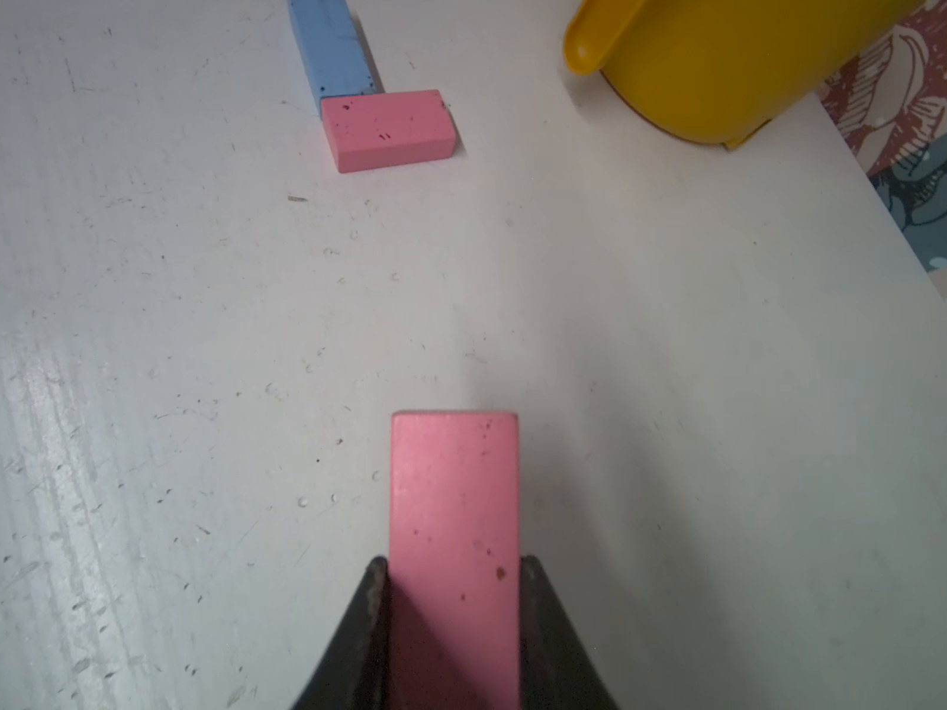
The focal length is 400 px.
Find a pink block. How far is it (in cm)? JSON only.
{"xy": [452, 560], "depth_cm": 8.6}
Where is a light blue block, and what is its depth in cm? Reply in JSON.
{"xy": [337, 70], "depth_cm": 19.3}
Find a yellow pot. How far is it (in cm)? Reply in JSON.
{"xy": [708, 65], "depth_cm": 21.6}
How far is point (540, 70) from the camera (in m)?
0.250
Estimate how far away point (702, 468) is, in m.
0.204
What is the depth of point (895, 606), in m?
0.213
